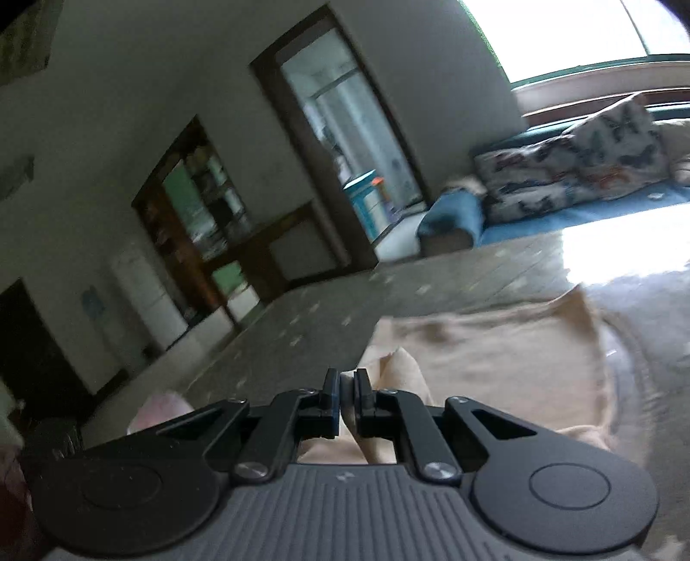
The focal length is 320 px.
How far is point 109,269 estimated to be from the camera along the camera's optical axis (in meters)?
3.424

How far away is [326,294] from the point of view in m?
0.691

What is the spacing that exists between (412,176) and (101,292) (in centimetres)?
392.3

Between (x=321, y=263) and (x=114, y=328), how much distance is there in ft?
9.708

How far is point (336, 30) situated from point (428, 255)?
1671 millimetres

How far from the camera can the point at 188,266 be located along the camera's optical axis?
3.949 metres

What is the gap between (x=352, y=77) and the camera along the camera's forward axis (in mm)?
3550

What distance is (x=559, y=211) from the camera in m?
1.214

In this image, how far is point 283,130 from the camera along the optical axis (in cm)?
220.1

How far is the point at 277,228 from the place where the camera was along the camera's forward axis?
6.897 feet

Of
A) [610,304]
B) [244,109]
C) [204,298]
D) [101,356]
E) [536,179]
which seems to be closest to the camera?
[610,304]

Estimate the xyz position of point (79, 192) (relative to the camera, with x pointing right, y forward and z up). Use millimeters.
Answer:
(-3635, 3060, 1458)

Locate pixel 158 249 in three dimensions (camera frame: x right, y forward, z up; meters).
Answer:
(-2.691, 4.033, 0.721)

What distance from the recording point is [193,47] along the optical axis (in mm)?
2046

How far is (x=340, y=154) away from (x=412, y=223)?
50.81 inches

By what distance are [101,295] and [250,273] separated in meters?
2.199

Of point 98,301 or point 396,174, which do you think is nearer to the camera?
point 98,301

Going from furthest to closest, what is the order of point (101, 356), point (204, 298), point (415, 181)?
1. point (204, 298)
2. point (101, 356)
3. point (415, 181)

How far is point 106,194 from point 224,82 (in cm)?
267.6

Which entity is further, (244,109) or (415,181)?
(244,109)

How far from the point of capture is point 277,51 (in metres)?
1.861

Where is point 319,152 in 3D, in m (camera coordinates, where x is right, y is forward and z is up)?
(-0.206, 2.349, 1.165)

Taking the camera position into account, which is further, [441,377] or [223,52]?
[223,52]
